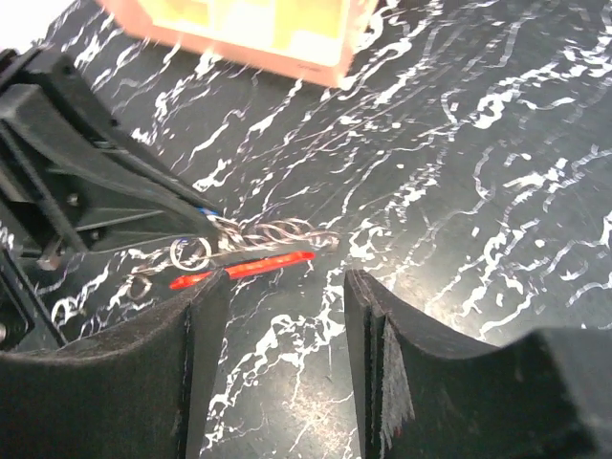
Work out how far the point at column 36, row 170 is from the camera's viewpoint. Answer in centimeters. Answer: 17.6 centimeters or so.
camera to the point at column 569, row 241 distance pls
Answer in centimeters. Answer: Maybe 35.7 centimeters.
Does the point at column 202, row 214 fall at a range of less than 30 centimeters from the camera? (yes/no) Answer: Yes
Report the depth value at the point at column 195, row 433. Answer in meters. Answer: Close to 0.105 meters.
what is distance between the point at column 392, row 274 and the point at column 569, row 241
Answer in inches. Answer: They're about 6.7 inches apart.
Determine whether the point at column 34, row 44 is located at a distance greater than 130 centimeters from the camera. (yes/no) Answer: No
